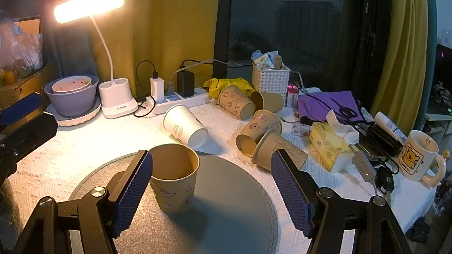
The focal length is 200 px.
Direction check: does moving the white cup at (179, 122) to the white cloth at (53, 169) mean going left or right in the image? -> left
Quick check: is the white cup at (179, 122) narrow enough for fingers that open to 4 centimetres? Reply YES or NO. -> NO
On the screen, to get to the desk lamp at (117, 102), which vertical direction does the white cloth at (53, 169) need to take? -> up
Is the white cloth at (53, 169) a place that the desk lamp at (117, 102) reaches by moving closer to the camera or farther from the camera? -> closer
Ignoring left and right, is the purple bowl at (72, 103) up or down from the white cloth at (53, 169) in the picture? -> up
When the purple bowl at (72, 103) is moved to the white cup at (179, 122), does it go right or left in the photo? -> right
Relative to the purple bowl at (72, 103), is the white cloth at (53, 169) closer to or farther from the camera? -> closer
Should the desk lamp at (117, 102) be moved right or left so that it lands in the horizontal middle of the photo? -> right
